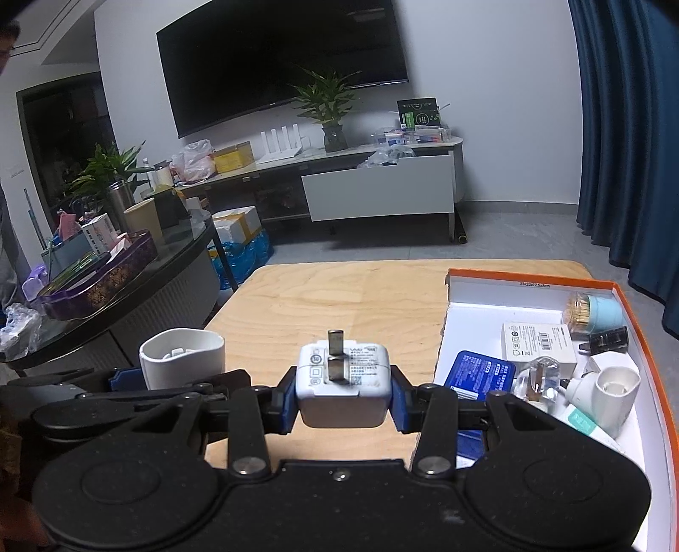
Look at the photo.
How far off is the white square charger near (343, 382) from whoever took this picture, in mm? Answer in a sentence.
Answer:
The white square charger near (343, 382) appears at a camera distance of 110 millimeters.
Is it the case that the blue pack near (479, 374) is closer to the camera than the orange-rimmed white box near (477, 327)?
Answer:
yes
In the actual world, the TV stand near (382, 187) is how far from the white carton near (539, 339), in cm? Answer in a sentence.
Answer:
A straight line from the TV stand near (382, 187) to the white carton near (539, 339) would be 96.1 centimeters long.
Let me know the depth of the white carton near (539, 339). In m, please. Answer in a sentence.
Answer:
The white carton near (539, 339) lies at roughly 0.256 meters from the camera.
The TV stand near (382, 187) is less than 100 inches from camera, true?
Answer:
yes
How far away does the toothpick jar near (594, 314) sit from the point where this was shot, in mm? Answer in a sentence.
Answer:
The estimated depth of the toothpick jar near (594, 314) from the camera is 247 millimeters.
